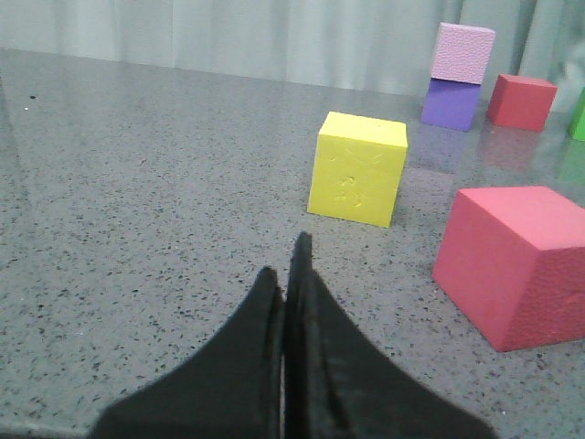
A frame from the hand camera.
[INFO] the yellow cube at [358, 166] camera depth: 306 millimetres
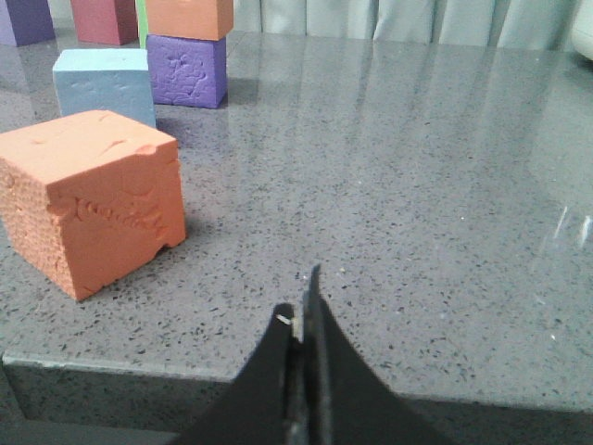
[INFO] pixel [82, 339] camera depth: 188 millimetres
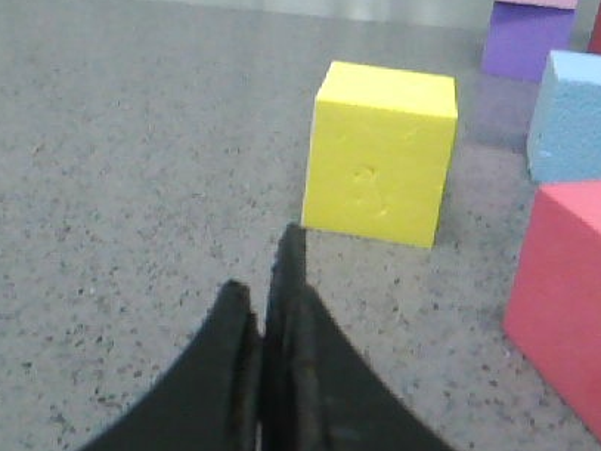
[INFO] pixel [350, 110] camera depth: 304 millimetres
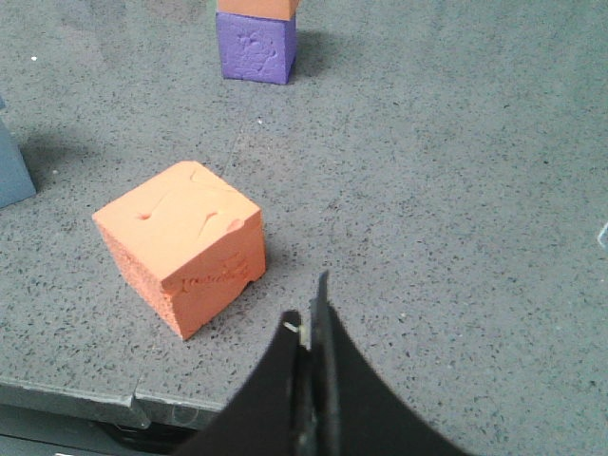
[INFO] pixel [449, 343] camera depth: 260 millimetres
